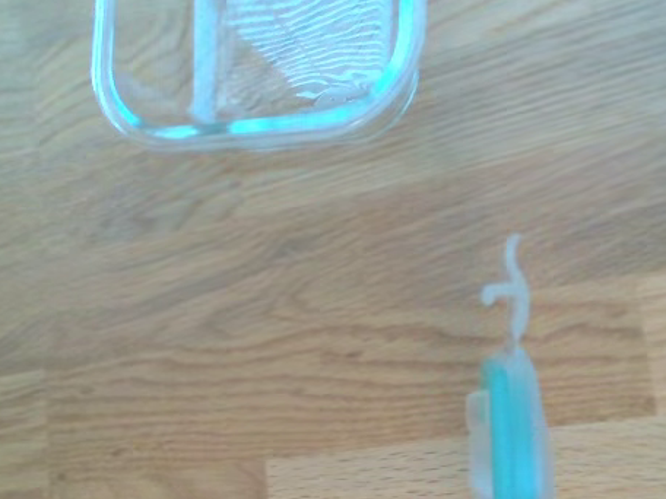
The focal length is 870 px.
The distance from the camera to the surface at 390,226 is 0.35 m.
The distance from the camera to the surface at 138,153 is 0.39 m.
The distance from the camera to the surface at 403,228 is 0.35 m.
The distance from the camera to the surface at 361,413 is 0.34 m.
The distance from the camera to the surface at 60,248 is 0.40 m.
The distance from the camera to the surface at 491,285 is 0.33 m.
